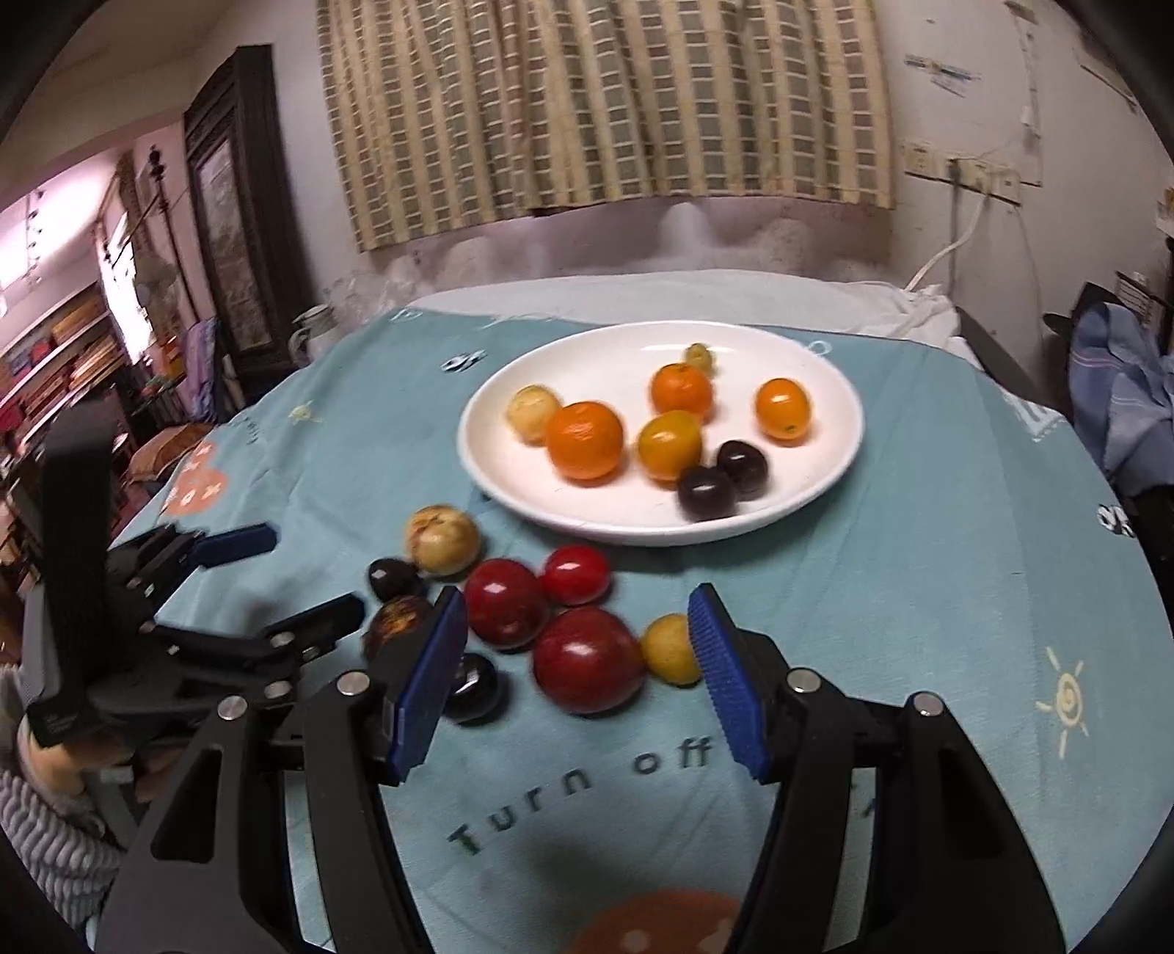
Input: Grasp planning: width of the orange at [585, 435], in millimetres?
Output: Probably around 44 mm.
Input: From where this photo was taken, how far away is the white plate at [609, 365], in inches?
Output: The depth is 14.4 in.
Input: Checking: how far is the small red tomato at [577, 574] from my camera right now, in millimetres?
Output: Estimated at 194 mm.
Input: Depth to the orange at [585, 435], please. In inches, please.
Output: Looks like 9.6 in.
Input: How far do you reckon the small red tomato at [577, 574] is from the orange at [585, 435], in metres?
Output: 0.082 m
